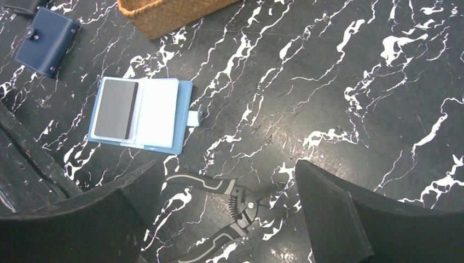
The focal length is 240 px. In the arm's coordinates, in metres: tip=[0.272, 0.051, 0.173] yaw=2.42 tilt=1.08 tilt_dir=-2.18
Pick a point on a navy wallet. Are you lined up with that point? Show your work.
Navy wallet: pixel (46, 41)
Spot straight below the gripper: (251, 171)
Offset right in the picture ≈ -0.333 m
Offset up in the picture ≈ 0.220 m
Picture right, in the arm's axes = (cos(yaw), sin(yaw)) = (cos(2.42), sin(2.42)) = (-0.751, 0.661)
Picture up, in the arm's axes = (-sin(yaw), cos(yaw)) = (-0.661, -0.751)
Move = offset right × picture right + offset up × picture up = -0.333 × (-0.751, 0.661) + 0.220 × (-0.661, -0.751) = (0.105, -0.385) m
Goal = tip + move = (0.272, 0.051) + (0.105, -0.385) = (0.377, -0.334) m
Length of the move = √(0.105² + (-0.385)²) = 0.399 m
Lined up (within 0.02 m)? 0.399 ≥ 0.02, so no
